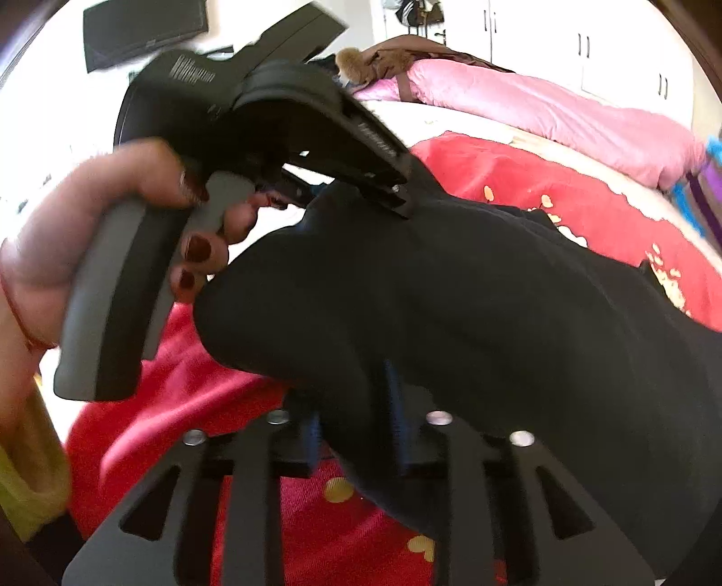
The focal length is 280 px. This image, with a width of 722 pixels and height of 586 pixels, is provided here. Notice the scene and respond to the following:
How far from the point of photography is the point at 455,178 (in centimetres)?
25.4

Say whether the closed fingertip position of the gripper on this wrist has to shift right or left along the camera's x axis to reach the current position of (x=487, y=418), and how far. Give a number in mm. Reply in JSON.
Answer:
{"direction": "right", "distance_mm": 53}

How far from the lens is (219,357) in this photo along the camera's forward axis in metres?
0.097

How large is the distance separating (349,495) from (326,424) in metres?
0.039

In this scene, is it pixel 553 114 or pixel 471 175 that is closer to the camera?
pixel 471 175

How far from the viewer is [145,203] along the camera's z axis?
7.1cm

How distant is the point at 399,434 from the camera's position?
0.071 m

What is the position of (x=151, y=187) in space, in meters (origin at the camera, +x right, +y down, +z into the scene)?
(-0.070, -0.037, 0.068)

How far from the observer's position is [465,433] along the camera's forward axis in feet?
0.221

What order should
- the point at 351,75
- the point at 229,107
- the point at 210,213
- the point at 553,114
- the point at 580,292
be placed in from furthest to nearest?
the point at 351,75
the point at 553,114
the point at 580,292
the point at 210,213
the point at 229,107

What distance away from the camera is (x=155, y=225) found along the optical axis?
76mm

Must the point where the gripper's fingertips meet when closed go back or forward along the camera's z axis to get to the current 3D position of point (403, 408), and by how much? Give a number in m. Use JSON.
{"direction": "back", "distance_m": 0.047}

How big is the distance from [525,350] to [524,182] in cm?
24.8

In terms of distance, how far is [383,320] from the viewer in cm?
11.7

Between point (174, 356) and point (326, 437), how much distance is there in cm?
11.0

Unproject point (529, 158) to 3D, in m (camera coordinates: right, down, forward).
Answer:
(0.253, -0.204, 0.314)

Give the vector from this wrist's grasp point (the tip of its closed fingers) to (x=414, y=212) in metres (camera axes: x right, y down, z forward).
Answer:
(0.030, -0.083, 0.016)

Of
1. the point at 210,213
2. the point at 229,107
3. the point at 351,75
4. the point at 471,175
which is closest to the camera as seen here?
the point at 229,107

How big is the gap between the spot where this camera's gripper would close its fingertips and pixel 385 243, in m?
0.063

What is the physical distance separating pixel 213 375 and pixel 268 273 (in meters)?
0.072

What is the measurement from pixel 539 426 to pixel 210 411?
15.4 centimetres

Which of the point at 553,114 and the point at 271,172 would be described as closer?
the point at 271,172

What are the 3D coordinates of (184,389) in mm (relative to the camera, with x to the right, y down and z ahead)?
(-96, 51, 124)

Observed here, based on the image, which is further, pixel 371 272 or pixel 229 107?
pixel 371 272

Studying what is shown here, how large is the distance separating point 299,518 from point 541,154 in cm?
62.5

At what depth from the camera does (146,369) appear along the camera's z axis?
0.129 m

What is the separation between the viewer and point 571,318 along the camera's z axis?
0.112 m
